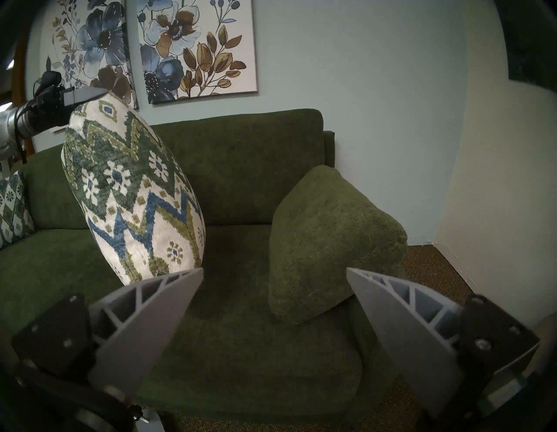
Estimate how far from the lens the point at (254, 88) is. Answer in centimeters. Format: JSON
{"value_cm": 103.7}
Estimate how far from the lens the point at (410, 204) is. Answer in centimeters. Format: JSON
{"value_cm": 134.4}
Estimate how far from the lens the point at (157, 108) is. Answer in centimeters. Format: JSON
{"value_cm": 111.4}
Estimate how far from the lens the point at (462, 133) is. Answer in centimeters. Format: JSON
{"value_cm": 108.4}
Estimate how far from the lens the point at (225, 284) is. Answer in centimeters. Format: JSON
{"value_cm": 55.1}
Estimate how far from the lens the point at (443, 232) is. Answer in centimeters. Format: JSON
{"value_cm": 135.5}
